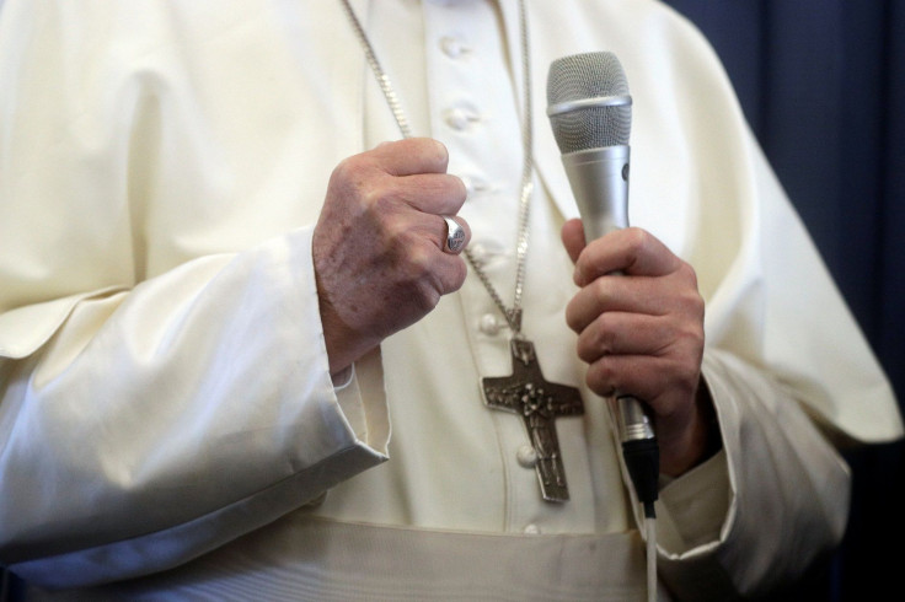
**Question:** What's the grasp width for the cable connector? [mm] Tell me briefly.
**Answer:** Width-wise, the cable connector comes in at 16 mm.

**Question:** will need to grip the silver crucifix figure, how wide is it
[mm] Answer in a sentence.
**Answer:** The true width of the silver crucifix figure is 49 mm.

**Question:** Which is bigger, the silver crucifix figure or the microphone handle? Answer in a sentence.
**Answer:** By real-world size, the winner out of the microphone handle and the silver crucifix figure is the microphone handle.

